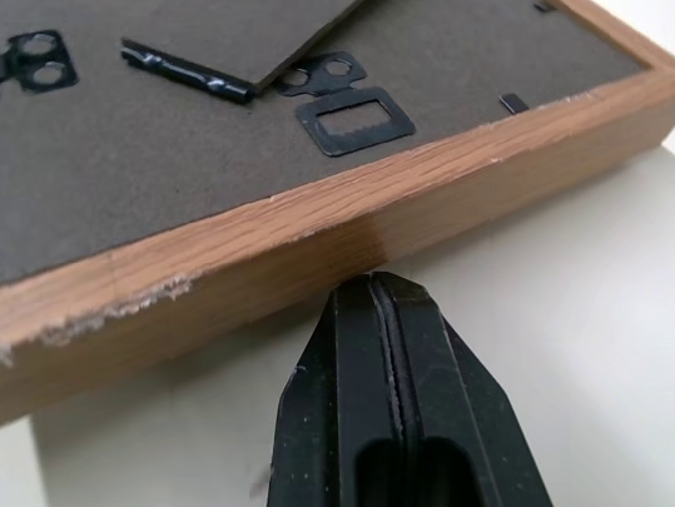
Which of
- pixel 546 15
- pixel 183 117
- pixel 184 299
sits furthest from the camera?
pixel 546 15

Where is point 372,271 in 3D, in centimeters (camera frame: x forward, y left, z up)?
(10.2, -0.7, -0.4)

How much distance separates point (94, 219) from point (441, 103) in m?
0.076

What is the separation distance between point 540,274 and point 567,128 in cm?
3.6

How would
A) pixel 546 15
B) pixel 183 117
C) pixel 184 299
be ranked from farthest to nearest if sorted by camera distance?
pixel 546 15, pixel 183 117, pixel 184 299

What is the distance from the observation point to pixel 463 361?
69mm

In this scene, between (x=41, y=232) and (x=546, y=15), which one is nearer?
(x=41, y=232)

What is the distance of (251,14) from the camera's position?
116 mm

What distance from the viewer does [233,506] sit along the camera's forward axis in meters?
0.085

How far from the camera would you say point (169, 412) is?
0.304 ft

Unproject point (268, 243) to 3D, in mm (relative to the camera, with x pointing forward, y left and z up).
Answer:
(74, 10, 2)

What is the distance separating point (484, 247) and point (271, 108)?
0.062 meters

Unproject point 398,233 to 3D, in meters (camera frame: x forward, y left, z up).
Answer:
(0.091, -0.011, 0.004)

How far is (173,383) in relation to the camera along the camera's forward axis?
9.6 centimetres

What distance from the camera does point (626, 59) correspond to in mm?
129

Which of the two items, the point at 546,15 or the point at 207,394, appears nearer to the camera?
the point at 207,394

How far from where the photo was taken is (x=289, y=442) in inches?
2.38

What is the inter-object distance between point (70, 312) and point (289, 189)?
4.1 cm

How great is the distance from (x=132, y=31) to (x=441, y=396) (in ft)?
0.332

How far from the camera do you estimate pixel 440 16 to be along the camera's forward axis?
0.135m

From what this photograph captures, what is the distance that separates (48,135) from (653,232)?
143 mm

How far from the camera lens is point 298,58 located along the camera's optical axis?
0.115 metres
